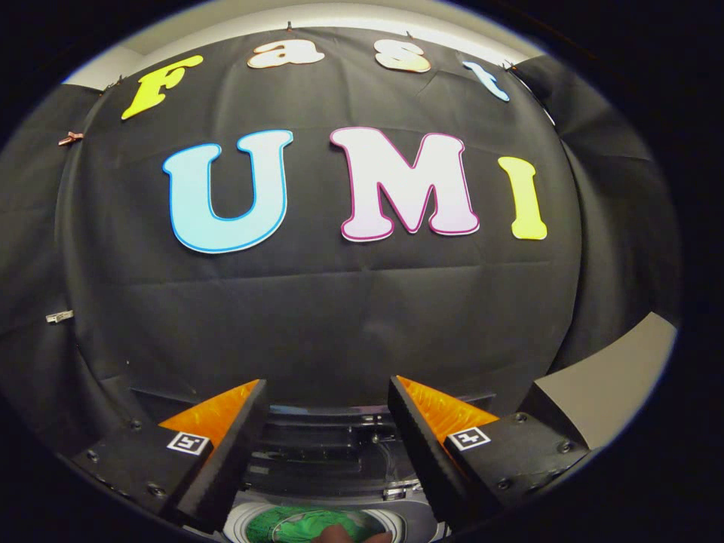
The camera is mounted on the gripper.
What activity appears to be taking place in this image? A two-jawed gripper is being held open near a green item at the bottom of the view, although the exact task is unclear.
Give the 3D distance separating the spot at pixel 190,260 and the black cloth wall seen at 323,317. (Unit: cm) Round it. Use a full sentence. A straight line from the spot at pixel 190,260 to the black cloth wall seen at 323,317 would be 33 centimetres long.
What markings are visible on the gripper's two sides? Each side bears a small square black-and-white marker resembling a fiducial tag.
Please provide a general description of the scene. The view is a circular fisheye image of a black cloth backdrop bearing large colourful letters that spell "Fast UMI". Two dark gripper jaws with orange parts extend into the lower portion of the view. Between them are a dark, glossy surface and, at the very bottom, a green item in a pale, rounded surround.
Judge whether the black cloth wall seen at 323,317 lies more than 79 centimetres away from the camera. no
